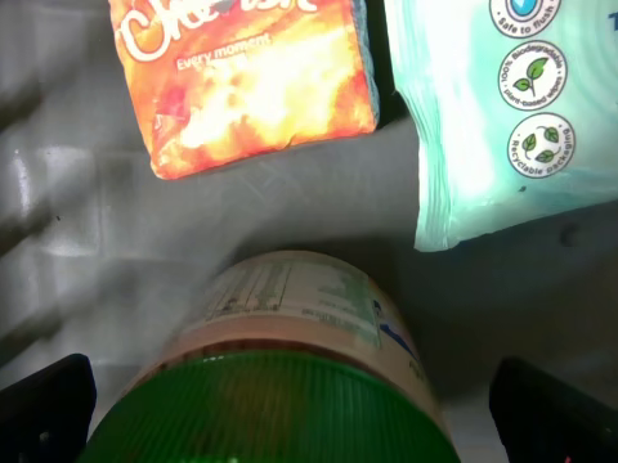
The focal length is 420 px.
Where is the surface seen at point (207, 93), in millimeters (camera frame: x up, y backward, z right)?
(29, -87, -21)

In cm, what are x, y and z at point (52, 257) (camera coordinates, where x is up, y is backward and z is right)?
(-0.8, -12.9, -8.2)

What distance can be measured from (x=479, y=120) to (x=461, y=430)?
0.10 m

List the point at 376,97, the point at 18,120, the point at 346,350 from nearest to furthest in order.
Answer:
the point at 346,350
the point at 376,97
the point at 18,120

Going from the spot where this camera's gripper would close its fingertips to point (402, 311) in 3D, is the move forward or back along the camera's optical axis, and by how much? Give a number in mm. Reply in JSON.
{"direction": "forward", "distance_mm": 33}

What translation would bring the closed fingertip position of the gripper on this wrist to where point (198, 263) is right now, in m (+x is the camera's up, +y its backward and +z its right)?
(0.024, -0.034, -0.029)

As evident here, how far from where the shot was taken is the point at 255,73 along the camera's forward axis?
86 mm

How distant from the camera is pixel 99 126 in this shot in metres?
0.12

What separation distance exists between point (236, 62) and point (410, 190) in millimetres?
60

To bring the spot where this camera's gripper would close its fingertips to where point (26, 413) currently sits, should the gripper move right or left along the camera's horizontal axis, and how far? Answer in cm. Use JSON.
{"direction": "left", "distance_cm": 4.6}

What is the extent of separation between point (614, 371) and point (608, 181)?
0.213ft

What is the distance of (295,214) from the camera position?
0.12 m

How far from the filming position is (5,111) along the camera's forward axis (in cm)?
11.6

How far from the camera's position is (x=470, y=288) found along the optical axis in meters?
0.12

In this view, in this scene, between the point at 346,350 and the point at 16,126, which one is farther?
the point at 16,126

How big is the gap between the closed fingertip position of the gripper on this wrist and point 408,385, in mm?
35

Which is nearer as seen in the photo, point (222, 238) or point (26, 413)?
point (26, 413)

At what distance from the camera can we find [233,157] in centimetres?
9.1

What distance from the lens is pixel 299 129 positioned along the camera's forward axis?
0.09m

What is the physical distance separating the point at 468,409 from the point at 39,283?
0.14 meters

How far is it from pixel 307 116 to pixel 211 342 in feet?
0.16

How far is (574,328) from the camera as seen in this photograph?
12.6 cm

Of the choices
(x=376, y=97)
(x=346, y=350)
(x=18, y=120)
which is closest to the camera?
(x=346, y=350)

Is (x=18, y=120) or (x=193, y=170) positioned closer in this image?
(x=193, y=170)

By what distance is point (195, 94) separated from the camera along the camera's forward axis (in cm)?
8.8

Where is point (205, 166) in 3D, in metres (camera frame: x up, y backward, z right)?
(0.015, -0.092, -0.023)

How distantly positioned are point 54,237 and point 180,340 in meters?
0.08
